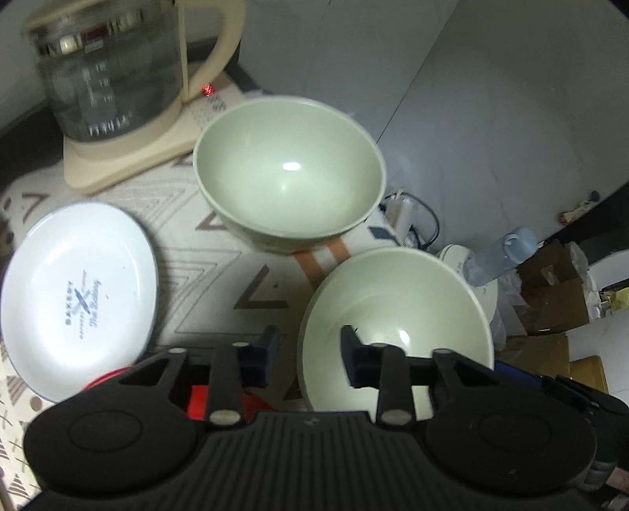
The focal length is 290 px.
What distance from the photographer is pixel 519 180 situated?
584 millimetres

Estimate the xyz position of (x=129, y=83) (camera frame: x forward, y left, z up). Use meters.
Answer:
(0.164, 0.142, 0.139)

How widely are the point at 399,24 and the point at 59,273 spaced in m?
0.710

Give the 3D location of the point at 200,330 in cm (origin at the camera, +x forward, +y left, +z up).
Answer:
(19.5, 7.9, -4.9)

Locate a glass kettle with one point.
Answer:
[106,70]

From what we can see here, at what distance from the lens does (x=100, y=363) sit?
166 millimetres

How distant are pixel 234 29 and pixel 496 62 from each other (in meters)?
0.614

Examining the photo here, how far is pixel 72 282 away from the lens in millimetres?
182

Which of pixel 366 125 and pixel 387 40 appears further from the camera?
pixel 366 125

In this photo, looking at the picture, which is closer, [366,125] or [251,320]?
[251,320]

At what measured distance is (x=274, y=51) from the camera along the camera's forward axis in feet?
1.288

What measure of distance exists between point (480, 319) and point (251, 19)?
0.467 meters

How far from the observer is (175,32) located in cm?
17.1

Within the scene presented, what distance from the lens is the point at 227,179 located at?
9.10 inches

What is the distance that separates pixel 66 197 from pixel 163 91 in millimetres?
139

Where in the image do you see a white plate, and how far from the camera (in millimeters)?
(79, 290), 181 millimeters

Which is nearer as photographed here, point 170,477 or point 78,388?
point 170,477

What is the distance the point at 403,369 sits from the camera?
0.083m

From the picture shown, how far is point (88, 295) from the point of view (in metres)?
0.182
